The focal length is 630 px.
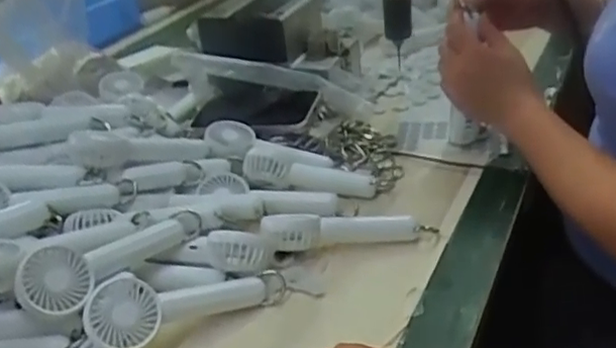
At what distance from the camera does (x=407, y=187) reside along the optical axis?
2.258ft

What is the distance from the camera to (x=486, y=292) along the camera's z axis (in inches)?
20.92

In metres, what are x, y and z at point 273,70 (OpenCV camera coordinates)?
(-0.044, -0.131, 0.803)

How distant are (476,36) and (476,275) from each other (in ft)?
0.877

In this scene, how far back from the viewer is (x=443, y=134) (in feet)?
2.576

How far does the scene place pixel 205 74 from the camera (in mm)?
839

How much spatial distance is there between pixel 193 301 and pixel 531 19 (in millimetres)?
584

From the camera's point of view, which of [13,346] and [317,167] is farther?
[317,167]

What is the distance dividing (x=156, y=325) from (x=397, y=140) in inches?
15.59

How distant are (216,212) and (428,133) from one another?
0.320m

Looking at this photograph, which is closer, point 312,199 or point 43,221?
point 43,221

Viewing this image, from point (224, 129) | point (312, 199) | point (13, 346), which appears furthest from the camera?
point (224, 129)

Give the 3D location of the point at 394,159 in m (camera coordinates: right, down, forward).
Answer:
(0.100, -0.017, 0.735)

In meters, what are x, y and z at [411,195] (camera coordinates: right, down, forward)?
(0.112, 0.023, 0.683)

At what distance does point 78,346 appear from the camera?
49.4cm

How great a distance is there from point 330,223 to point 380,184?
0.107m

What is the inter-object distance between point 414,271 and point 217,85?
407 mm

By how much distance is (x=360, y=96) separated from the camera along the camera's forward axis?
2.581ft

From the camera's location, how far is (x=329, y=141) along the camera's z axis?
755 millimetres

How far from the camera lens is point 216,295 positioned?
0.531m

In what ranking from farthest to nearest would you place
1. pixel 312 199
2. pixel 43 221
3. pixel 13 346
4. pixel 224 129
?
pixel 224 129
pixel 312 199
pixel 43 221
pixel 13 346

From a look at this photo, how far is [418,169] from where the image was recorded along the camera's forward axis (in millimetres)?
707

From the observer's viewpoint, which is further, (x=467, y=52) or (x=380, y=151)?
(x=380, y=151)
